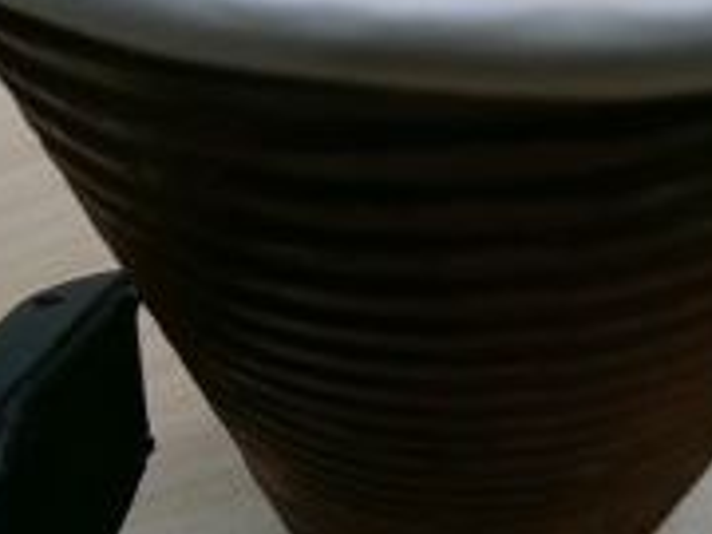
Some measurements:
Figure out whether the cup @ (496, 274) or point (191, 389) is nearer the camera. cup @ (496, 274)
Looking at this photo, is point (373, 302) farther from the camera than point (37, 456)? no
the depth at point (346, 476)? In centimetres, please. 8.0
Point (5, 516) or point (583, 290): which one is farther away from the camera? point (5, 516)
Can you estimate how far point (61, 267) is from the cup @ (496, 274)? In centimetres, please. 13.9
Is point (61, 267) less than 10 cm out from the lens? no
